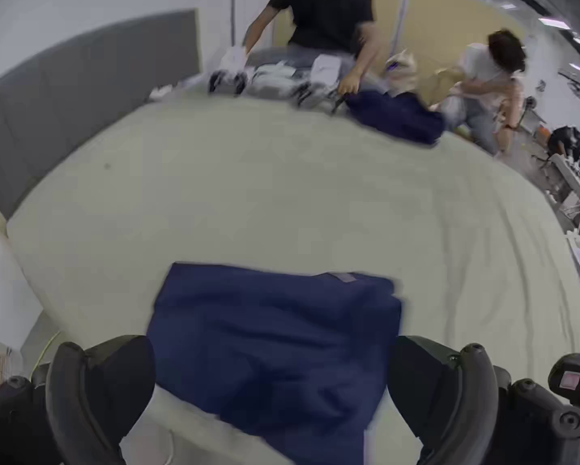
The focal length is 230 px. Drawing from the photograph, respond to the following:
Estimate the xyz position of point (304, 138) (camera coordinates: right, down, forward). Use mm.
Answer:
(43, -264, 613)

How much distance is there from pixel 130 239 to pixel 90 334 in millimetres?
188

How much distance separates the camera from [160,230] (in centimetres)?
37.6

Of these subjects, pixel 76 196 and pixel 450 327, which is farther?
pixel 76 196

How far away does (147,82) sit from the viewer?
710 millimetres

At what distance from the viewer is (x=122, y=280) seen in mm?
305

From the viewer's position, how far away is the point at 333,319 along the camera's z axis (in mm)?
248

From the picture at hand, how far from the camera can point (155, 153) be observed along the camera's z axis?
1.723 feet

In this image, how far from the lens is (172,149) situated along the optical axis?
53.9 cm

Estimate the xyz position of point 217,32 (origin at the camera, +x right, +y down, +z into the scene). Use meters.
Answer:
(-0.413, -1.214, 0.995)

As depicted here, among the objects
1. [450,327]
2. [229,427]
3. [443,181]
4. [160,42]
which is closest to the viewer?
[229,427]

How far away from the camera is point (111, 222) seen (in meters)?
0.375

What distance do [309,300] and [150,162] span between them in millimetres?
517

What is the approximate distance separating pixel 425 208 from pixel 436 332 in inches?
11.24

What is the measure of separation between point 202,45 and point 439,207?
139.1 cm

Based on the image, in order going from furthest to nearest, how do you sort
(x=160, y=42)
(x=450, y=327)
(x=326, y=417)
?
(x=160, y=42) > (x=450, y=327) > (x=326, y=417)

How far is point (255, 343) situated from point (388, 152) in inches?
24.20

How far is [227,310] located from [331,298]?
4.88 inches

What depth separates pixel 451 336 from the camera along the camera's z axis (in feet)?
0.974

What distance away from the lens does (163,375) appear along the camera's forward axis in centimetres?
21.4

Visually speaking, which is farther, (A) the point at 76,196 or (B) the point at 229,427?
(A) the point at 76,196

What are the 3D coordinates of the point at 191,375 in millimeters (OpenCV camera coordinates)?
(-111, 167, 218)
